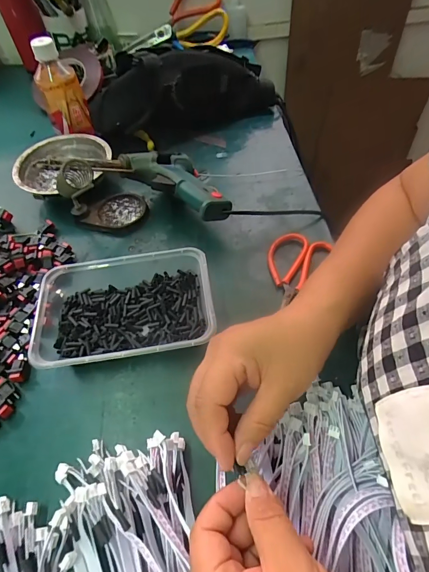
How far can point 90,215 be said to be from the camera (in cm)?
44.1

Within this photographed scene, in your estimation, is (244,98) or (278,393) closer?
(278,393)

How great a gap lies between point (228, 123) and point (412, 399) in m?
0.470

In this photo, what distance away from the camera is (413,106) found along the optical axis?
783mm

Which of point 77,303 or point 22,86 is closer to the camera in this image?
point 77,303

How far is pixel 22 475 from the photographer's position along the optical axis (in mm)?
278

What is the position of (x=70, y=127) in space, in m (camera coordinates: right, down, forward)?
(-0.220, -0.242, 0.529)

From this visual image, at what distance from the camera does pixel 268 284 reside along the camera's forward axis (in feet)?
1.229

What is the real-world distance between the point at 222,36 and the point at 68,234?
17.43 inches

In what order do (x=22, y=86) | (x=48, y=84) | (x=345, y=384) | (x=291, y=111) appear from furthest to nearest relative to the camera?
(x=291, y=111) > (x=22, y=86) > (x=48, y=84) > (x=345, y=384)

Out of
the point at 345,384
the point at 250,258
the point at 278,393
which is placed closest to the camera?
the point at 278,393

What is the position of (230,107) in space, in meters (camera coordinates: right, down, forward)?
(0.024, -0.264, 0.514)

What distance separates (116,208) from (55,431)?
274mm

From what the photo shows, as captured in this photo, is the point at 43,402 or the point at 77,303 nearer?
the point at 43,402

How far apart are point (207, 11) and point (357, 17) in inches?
11.83

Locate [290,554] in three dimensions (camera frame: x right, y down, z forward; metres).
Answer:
(0.038, 0.133, 0.172)

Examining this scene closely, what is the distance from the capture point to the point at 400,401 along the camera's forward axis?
182 millimetres

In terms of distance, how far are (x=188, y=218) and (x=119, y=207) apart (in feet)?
0.306

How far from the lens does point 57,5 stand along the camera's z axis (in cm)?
55.6

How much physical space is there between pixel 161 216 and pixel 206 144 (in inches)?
6.16

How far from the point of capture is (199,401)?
20.7cm

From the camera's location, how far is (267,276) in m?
0.380

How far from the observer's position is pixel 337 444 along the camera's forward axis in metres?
0.261
